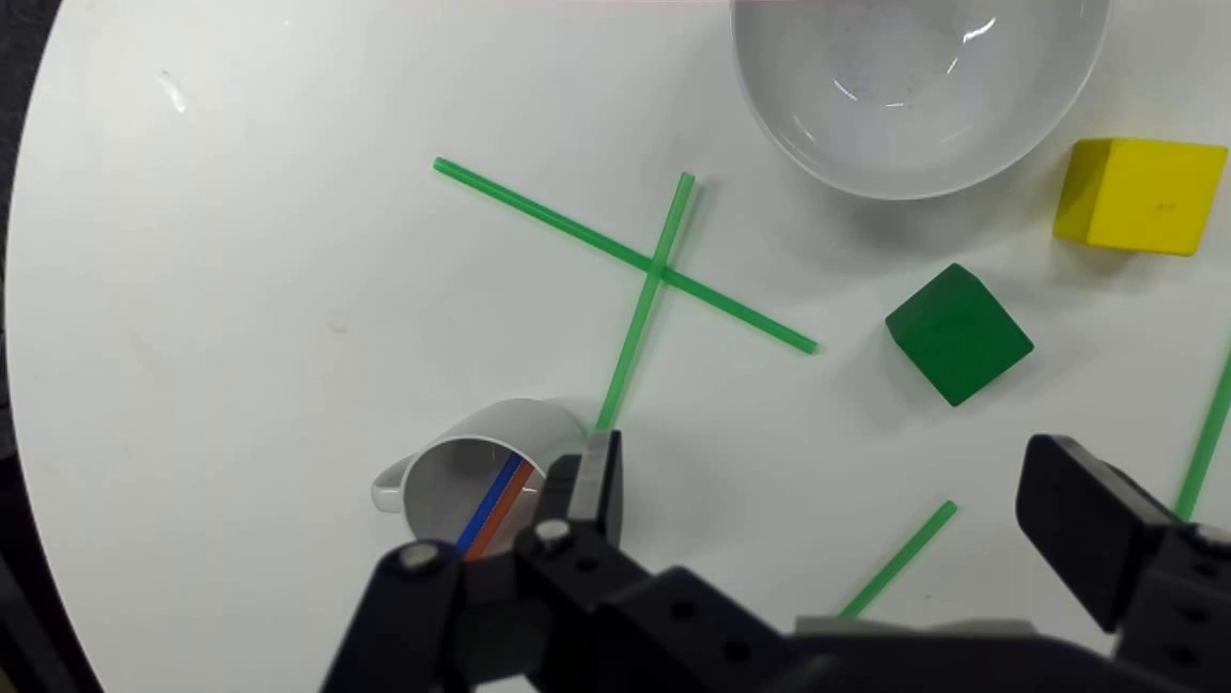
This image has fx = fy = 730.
- distance camera the blue straw
- about 43 centimeters
- Ignore everything else; how wide is the green cube at [961, 334]?
- about 5 centimeters
- So how far is the yellow cube at [1159, 198] from the green cube at [961, 334]?
- about 10 centimeters
